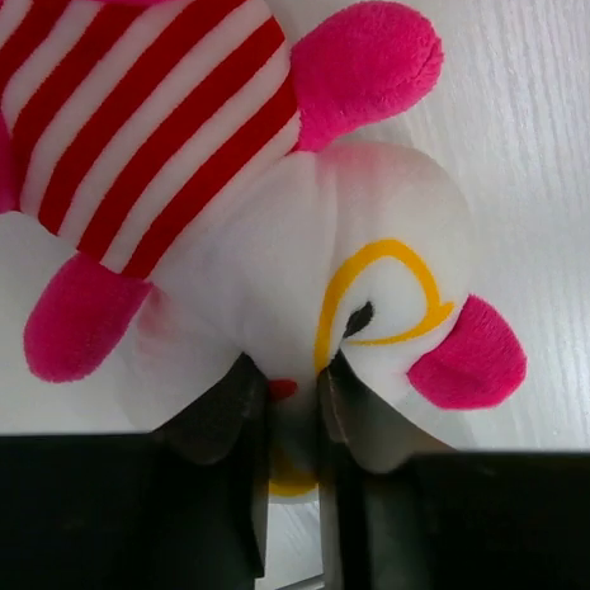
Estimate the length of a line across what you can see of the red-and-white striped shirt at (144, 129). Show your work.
Physical span ~ 6.4 cm
Edge pixels: (10, 129), (298, 129)
Apparent span = 298 - 10 = 288 px
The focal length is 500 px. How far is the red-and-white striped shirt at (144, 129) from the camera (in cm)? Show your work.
Depth = focal length * physical span / apparent span = 500 * 6.4 / 288 = 11.1 cm
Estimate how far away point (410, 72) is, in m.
0.105
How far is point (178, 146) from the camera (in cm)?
11.0
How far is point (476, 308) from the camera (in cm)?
14.5
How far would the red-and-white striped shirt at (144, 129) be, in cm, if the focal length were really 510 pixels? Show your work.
Depth = focal length * physical span / apparent span = 510 * 6.4 / 288 = 11.3 cm
